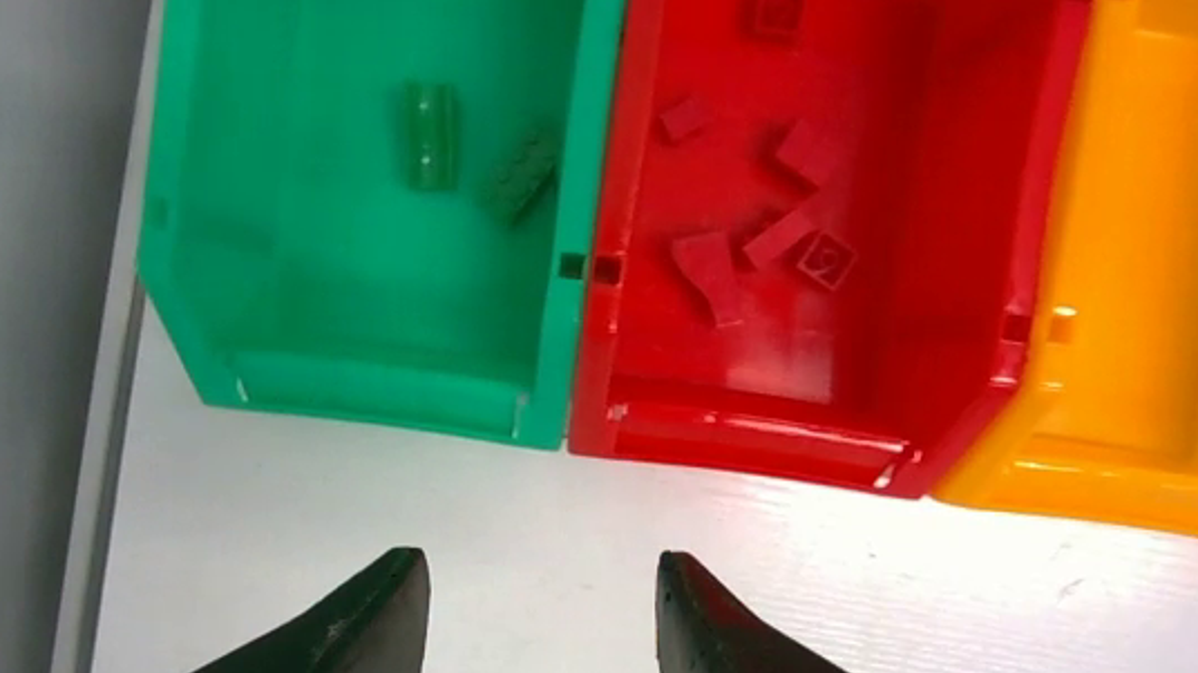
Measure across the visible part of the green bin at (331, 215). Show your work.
True size ~ 11.7 cm
Edge pixels: (156, 132), (597, 187)
Size in the image = sqrt((597 - 156)**2 + (187 - 132)**2) = 444 px
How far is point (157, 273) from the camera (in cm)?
23.6
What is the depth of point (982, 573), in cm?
31.8
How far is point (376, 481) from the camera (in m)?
0.321
